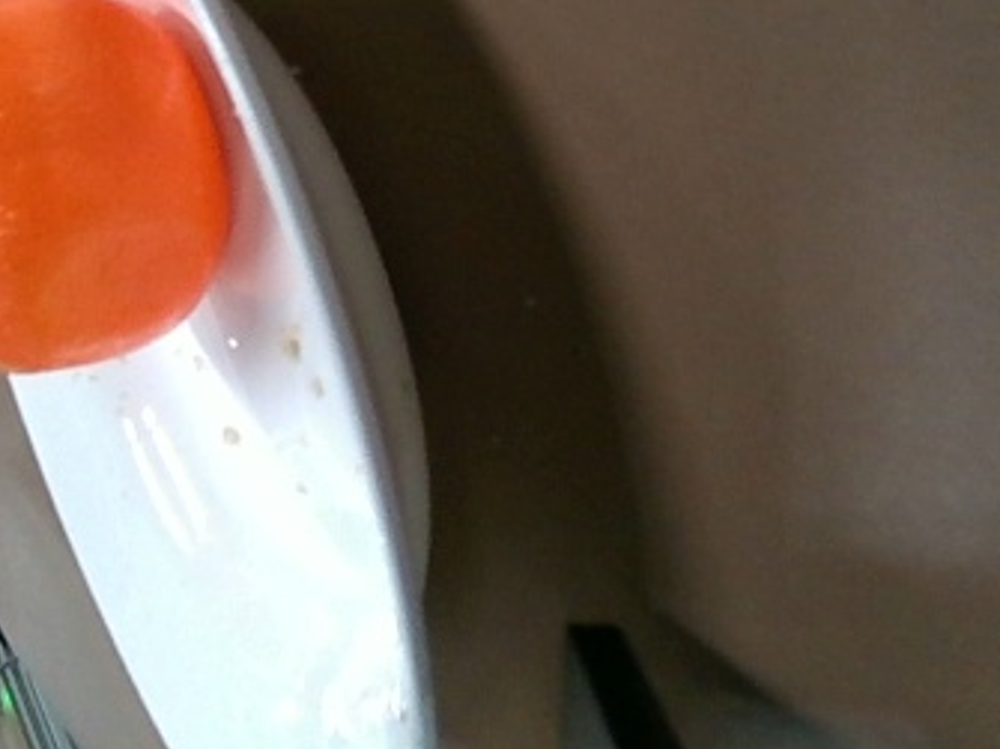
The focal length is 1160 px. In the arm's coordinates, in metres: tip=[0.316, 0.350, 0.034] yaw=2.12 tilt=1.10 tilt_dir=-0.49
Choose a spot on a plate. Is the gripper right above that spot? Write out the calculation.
Plate: at (270, 502)
Going straight down, the gripper lands at: (464, 553)
Gap right in the picture ≈ -0.052 m
Gap up in the picture ≈ -0.031 m (measured parallel to the ground, though from here the point appears above the landing spot)
Picture right, in the arm's axes = (cos(yaw), sin(yaw)) = (cos(2.12), sin(2.12)) = (-0.522, 0.853)
Picture up, in the arm's axes = (-sin(yaw), cos(yaw)) = (-0.853, -0.522)
Move = gap right × picture right + gap up × picture up = -0.052 × (-0.522, 0.853) + (-0.031) × (-0.853, -0.522) = (0.054, -0.028) m
Goal = tip + move = (0.316, 0.350) + (0.054, -0.028) = (0.370, 0.322) m
Length of the move = √(0.054² + (-0.028)²) = 0.061 m
Lined up (within 0.02 m)? 0.061 ≥ 0.02, so no
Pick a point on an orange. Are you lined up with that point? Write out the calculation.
Orange: at (46, 183)
Going straight down, the gripper lands at: (464, 553)
Gap right in the picture ≈ -0.068 m
Gap up in the picture ≈ 0.044 m
Picture right, in the arm's axes = (cos(yaw), sin(yaw)) = (cos(2.12), sin(2.12)) = (-0.522, 0.853)
Picture up, in the arm's axes = (-sin(yaw), cos(yaw)) = (-0.853, -0.522)
Move = gap right × picture right + gap up × picture up = -0.068 × (-0.522, 0.853) + 0.044 × (-0.853, -0.522) = (-0.002, -0.081) m
Goal = tip + move = (0.316, 0.350) + (-0.002, -0.081) = (0.314, 0.269) m
Length of the move = √((-0.002)² + (-0.081)²) = 0.081 m
Lined up (within 0.02 m)? 0.081 ≥ 0.02, so no
